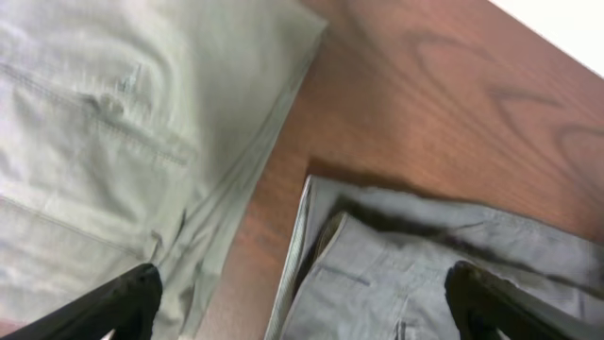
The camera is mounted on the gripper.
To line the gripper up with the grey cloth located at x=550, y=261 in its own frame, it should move 25.9 cm to the right and 15.4 cm down.
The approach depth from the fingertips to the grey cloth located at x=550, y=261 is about 17.5 cm.
